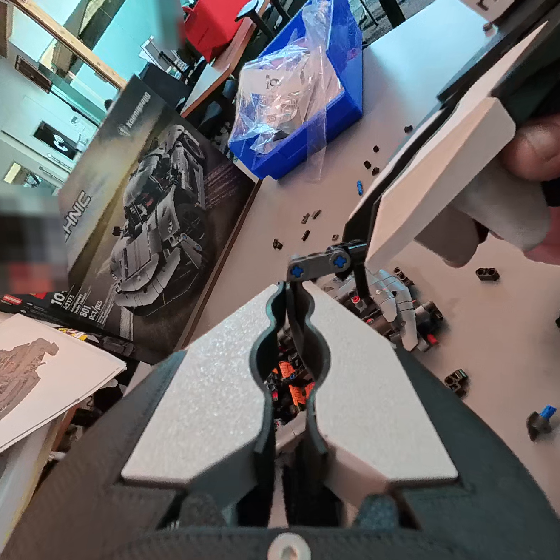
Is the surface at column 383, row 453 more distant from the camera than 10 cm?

Nope

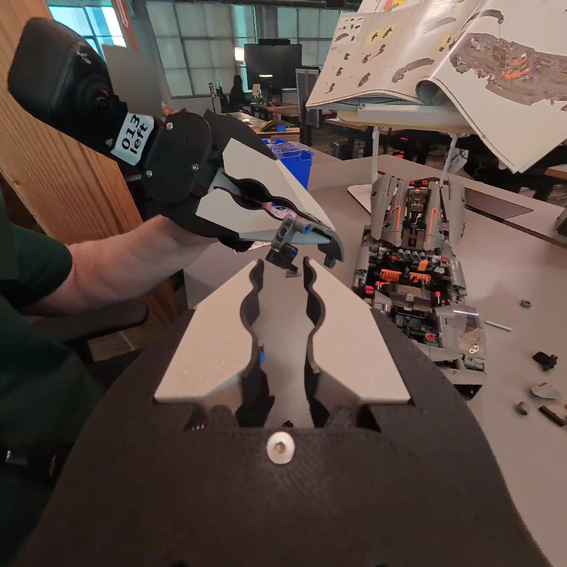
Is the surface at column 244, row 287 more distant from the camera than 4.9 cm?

Yep

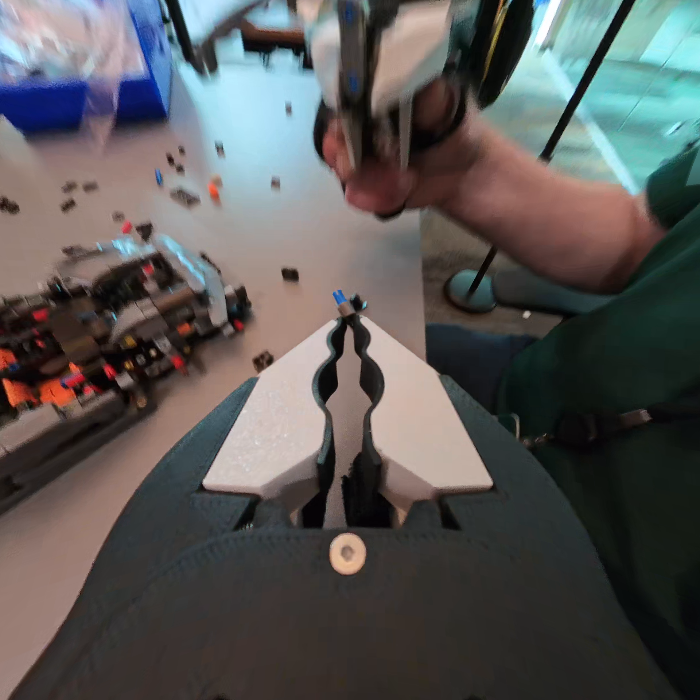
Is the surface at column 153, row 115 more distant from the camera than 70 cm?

Nope

